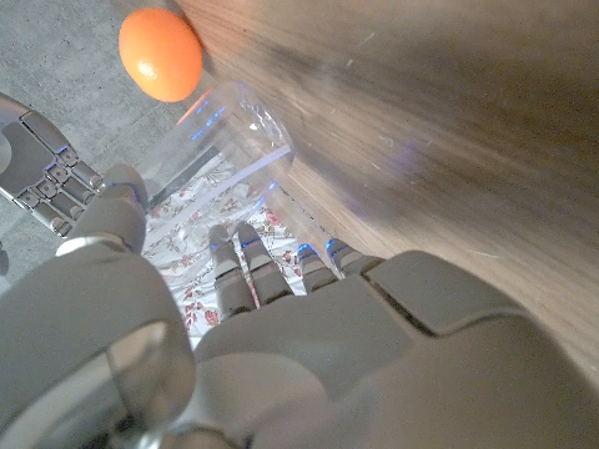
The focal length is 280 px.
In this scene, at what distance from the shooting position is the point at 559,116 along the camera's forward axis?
74mm

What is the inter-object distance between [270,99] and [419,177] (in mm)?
137

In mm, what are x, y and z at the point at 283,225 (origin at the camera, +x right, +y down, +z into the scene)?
(-42, 2, 706)

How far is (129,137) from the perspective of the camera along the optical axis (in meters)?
0.820

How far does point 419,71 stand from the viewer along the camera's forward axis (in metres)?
0.097

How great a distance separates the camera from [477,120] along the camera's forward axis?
92mm

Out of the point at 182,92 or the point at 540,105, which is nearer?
the point at 540,105

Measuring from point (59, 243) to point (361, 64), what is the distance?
3.641 ft

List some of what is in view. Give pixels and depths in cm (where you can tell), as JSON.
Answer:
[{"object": "bottle", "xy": [236, 135]}, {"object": "orange", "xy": [161, 53], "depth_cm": 24.2}]

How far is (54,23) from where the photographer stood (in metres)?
0.599

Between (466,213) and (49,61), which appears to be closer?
(466,213)

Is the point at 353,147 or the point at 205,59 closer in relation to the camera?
the point at 353,147

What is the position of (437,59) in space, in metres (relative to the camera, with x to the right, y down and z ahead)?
(0.041, -0.046, 0.089)

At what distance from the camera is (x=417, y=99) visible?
10.5 centimetres

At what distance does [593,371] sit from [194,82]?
332 millimetres

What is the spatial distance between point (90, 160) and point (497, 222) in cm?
98.7

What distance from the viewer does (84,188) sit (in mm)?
330

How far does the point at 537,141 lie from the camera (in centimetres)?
8.2
